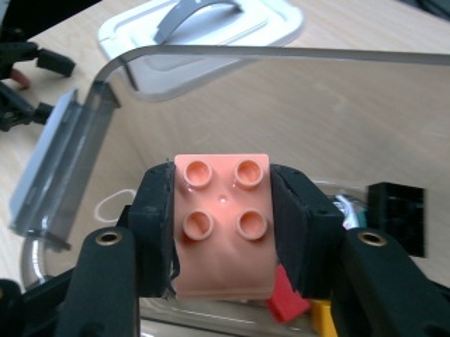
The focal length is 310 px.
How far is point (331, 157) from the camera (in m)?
0.258
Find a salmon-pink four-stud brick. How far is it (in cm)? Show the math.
Pixel: (222, 225)
Endpoints: (224, 155), (224, 299)
Size in pixels = 299 - 155 = 144 px
Real size: about 5.0 cm
Distance from the camera = focal length * real size / size in pixels = 310 * 5.0 / 144 = 10.8 cm
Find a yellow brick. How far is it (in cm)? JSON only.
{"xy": [322, 316], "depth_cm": 19.4}
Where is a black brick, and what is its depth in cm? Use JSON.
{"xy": [397, 215], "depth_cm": 20.7}
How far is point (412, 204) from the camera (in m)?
0.209
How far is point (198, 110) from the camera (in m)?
0.232
